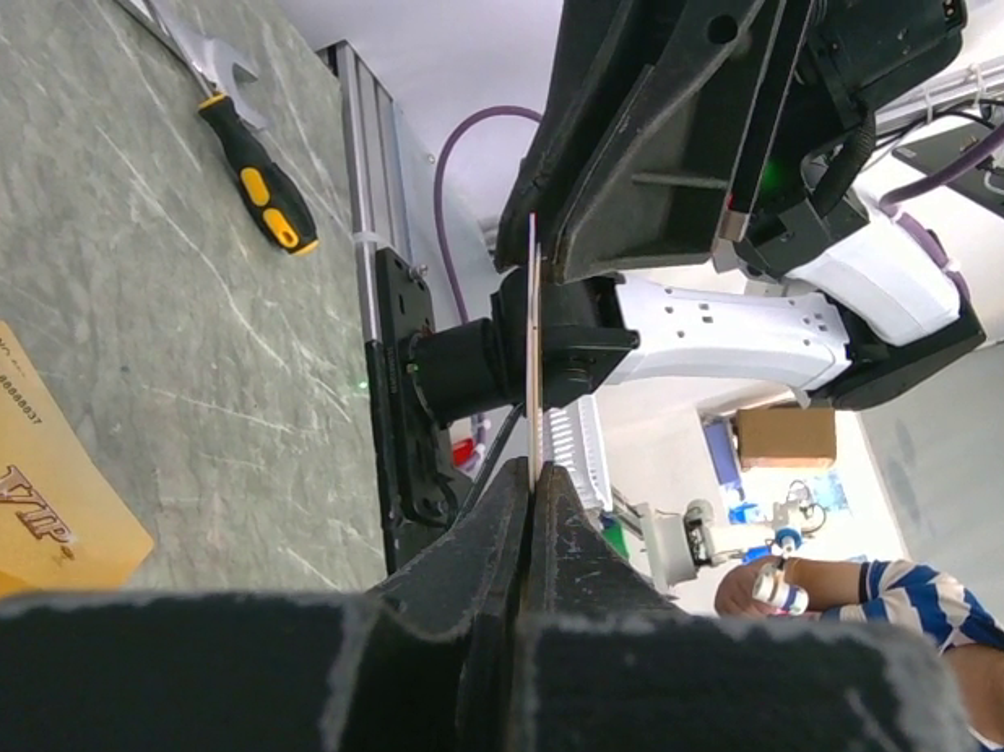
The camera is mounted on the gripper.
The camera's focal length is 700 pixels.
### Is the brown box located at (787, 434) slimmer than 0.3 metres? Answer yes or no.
yes

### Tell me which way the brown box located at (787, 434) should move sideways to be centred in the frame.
left

